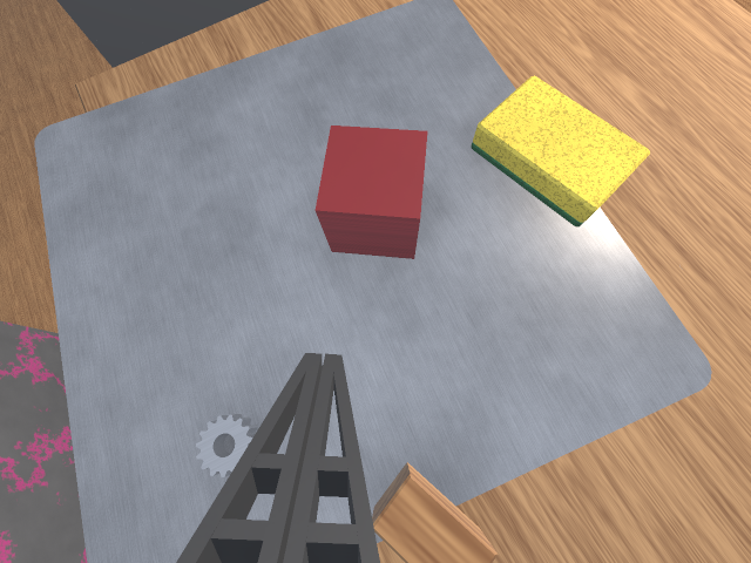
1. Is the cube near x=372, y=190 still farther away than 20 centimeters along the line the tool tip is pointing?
No
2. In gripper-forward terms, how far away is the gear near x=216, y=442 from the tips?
7.1 centimeters
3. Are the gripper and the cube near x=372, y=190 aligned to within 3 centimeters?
Yes
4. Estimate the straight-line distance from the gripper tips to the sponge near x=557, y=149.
25.2 centimeters
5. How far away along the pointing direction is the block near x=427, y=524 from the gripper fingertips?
2.5 centimeters
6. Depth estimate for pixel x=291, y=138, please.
30.6 centimeters
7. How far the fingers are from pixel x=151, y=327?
22.9 centimeters
